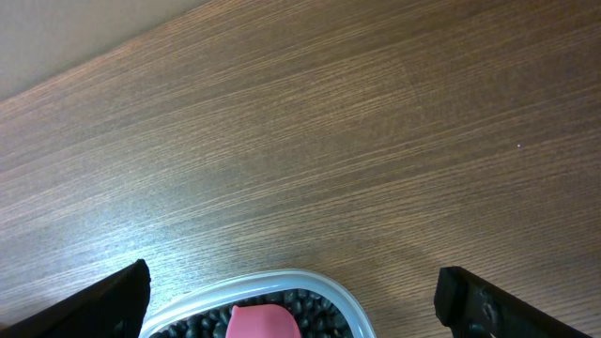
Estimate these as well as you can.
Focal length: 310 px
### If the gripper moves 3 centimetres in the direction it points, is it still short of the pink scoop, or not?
Yes

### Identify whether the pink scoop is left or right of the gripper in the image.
From what I can see, left.

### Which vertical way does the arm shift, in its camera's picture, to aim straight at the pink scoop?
I'd say down.

